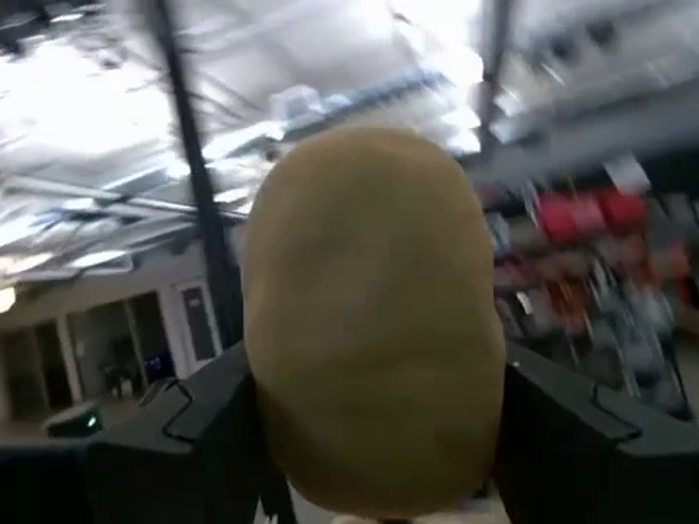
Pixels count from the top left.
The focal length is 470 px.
* **d(pixel (230,286), pixel (31,106)) (meters):** 2.41
* **pixel (667,216) ↔ the brown-olive oval fruit @ (373,315) distance (meters):** 4.25
* **pixel (667,216) distance from lens (meters):** 3.60
* **camera range to the brown-olive oval fruit @ (373,315) (meters):** 0.07
* **camera range gap pixel (112,312) over pixel (149,111) (meters):** 1.75
* **nearest to cam (pixel (12,306)|pixel (31,106)):** pixel (31,106)
* **nearest pick (pixel (251,139), pixel (230,286)):** pixel (230,286)
